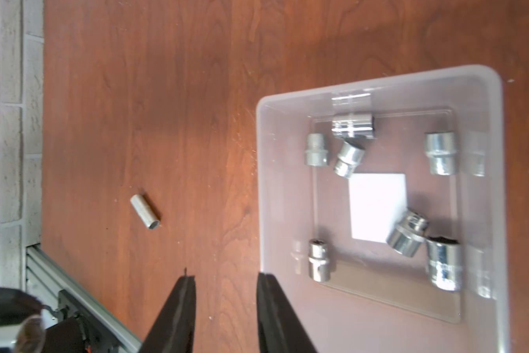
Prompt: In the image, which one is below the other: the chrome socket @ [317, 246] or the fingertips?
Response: the fingertips

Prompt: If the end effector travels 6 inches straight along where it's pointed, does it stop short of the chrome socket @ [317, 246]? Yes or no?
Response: no

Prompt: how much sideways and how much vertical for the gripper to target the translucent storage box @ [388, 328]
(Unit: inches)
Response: right by 4.4 inches, down by 4.0 inches

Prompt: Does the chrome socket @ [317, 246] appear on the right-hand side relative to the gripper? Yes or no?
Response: yes

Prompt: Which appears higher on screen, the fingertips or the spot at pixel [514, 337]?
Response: the fingertips

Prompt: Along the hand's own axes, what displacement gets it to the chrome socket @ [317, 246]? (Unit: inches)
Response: right by 2.6 inches, down by 2.7 inches, forward by 3.3 inches

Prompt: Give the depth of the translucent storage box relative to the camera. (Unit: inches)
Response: 7.2 inches

